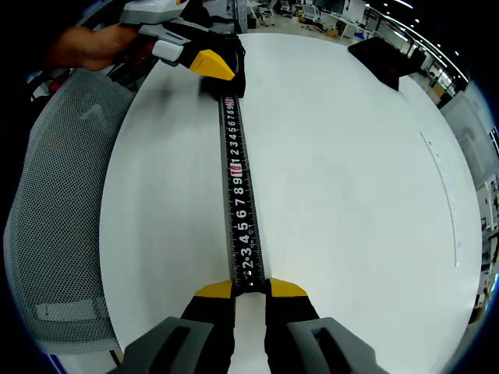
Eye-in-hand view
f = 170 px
Input: I'd like to know the width of the tape measure at [246, 262]. Give it in cm. Digits only.
Output: 2.2
Input: how far away is the tape measure at [246, 262] from the camera in this shot
Give it in cm. Digits only.
Output: 11.0
